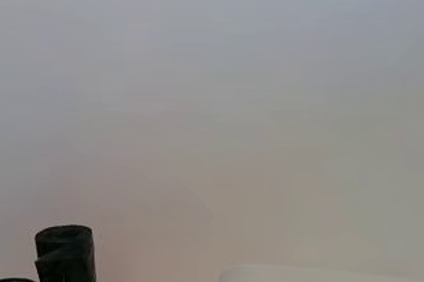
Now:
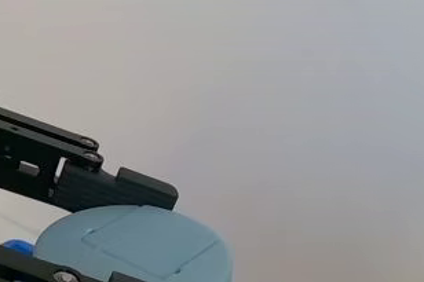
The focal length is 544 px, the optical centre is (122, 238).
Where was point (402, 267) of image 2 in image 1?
[89, 194]
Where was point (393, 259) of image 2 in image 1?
[80, 190]
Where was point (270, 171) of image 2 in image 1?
out of view
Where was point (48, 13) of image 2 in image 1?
out of view
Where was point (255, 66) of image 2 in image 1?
out of view
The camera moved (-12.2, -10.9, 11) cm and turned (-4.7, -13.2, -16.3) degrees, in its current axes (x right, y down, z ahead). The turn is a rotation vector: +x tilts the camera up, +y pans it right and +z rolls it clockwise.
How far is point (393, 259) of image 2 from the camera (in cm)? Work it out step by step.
Match in image 1: (80, 190)
Lens distortion: small
With the camera's turn undone = (80, 190) rotated by (4.7, 13.2, 16.3) degrees = (227, 152)
Shift in x = 227 - 393 = -166 px
Pixels from centre = 227 - 122 = 105 px
Depth = (focal length * move right - pixels from centre * move ahead) / shift = (544 * (-12.2) - 105 * 11) / (-166) = (-6636.8 - 1155) / (-166) = -7791.8 / (-166) = 46.9 cm
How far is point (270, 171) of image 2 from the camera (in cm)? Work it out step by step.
Match in image 1: out of view, so can't triangulate
Depth ~ 50.2 cm
